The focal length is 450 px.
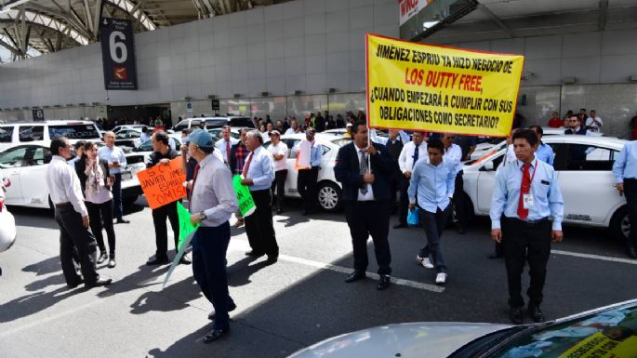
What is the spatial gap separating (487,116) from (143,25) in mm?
41911

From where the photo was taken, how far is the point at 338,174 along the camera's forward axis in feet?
17.9

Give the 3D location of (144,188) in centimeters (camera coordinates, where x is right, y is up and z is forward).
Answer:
(-256, -14, 668)

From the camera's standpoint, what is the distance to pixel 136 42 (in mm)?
35281

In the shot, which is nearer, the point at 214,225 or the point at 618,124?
the point at 214,225

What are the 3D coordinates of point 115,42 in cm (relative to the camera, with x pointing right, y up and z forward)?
(-1432, 966, 3203)

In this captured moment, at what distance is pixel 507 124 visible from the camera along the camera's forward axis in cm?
547

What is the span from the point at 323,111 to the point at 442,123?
2080 cm

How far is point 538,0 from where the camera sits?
44.1 ft

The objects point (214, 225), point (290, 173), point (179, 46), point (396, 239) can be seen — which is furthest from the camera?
point (179, 46)

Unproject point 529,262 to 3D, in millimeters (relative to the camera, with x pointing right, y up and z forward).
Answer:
(2110, -836, 4531)

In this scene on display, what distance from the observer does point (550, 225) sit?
4.46 m

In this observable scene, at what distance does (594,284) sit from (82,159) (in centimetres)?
712

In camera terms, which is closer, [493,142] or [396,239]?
[396,239]

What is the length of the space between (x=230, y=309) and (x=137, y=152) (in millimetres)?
8326

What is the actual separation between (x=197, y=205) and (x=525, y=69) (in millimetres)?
18855

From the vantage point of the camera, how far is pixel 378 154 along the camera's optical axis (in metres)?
5.26

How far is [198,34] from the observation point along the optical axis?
1236 inches

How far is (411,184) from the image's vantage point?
19.1ft

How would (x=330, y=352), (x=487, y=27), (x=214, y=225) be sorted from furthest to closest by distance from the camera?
(x=487, y=27)
(x=214, y=225)
(x=330, y=352)

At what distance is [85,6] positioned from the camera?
38125mm

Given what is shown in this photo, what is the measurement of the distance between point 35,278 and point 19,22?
51.9m

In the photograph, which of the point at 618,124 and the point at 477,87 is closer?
the point at 477,87
